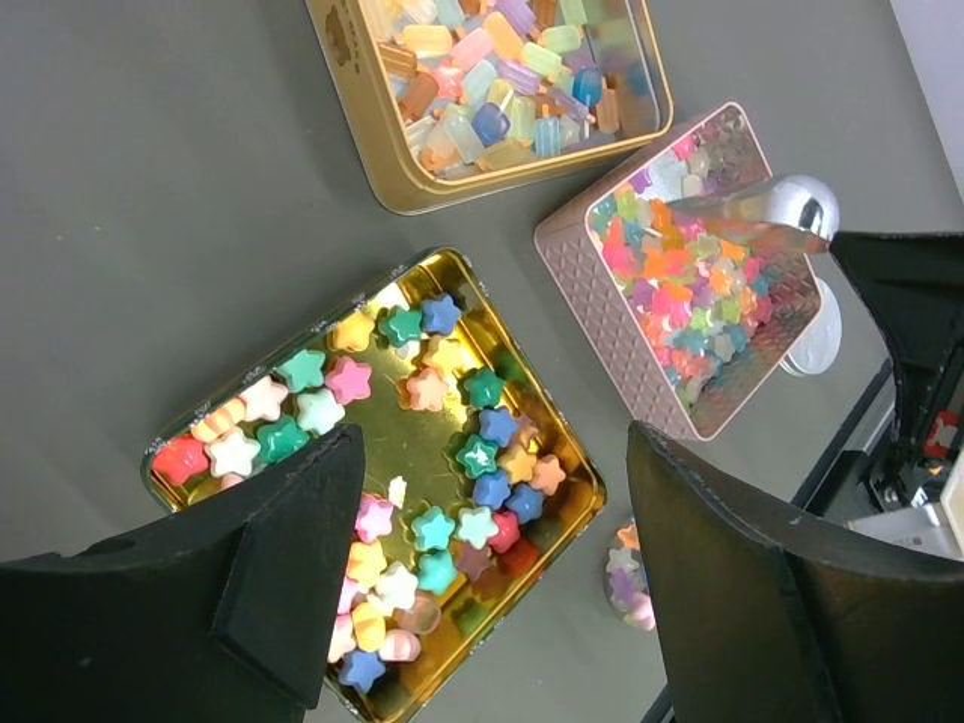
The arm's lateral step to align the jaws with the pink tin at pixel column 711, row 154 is sixteen centimetres to the right.
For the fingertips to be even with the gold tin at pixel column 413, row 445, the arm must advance nine centimetres.
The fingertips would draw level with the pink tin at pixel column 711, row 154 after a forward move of thirty-two centimetres.
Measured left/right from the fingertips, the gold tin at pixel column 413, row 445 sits four centimetres to the left.
